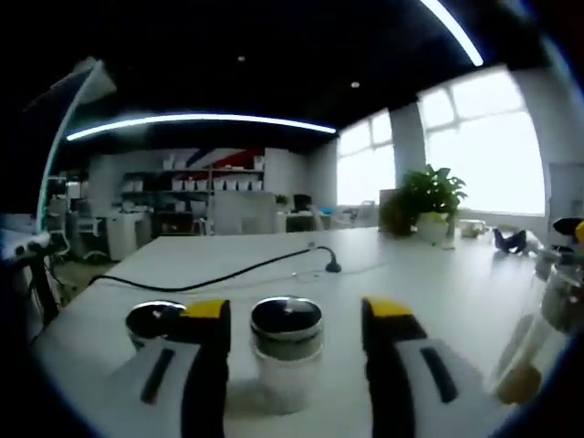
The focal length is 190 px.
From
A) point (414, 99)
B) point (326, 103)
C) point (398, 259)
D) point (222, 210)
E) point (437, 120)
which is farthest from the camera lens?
point (326, 103)

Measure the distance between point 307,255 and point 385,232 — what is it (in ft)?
1.959

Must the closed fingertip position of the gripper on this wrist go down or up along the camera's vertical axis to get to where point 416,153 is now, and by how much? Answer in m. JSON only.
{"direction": "up", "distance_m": 0.966}

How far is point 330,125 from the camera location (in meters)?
4.009

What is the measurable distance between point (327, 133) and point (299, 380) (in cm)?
491.1

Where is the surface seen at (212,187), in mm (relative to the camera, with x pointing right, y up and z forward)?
(-2119, 726, 4413)

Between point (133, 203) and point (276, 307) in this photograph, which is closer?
point (276, 307)

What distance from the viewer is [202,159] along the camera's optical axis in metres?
4.372

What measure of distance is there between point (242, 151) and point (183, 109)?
2.097m

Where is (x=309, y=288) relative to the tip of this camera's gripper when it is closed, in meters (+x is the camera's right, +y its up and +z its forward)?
(0.026, -0.081, 0.204)

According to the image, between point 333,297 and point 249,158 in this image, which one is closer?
point 333,297

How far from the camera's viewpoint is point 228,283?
33.5 centimetres

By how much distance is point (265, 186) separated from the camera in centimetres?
493.9

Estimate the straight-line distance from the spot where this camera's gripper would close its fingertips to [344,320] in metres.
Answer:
0.144

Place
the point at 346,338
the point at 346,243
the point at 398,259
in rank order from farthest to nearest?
the point at 346,243, the point at 398,259, the point at 346,338

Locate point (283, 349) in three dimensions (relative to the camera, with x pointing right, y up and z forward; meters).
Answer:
(-0.007, -0.070, 0.083)

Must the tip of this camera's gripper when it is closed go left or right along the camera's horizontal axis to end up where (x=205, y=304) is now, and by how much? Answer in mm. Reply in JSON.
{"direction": "left", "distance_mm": 50}

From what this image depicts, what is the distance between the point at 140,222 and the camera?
8.512ft

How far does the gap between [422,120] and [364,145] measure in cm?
141.5

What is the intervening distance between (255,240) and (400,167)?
2.693 meters

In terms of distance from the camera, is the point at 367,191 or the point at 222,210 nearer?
the point at 222,210

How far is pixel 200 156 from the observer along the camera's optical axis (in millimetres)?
4355

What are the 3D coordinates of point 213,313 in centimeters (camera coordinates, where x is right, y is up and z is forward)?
(-4.4, -5.2, 8.5)

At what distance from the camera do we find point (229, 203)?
4.092 ft

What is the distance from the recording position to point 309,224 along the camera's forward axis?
2903 millimetres

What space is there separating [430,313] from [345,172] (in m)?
4.055

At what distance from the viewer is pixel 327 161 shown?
182.15 inches
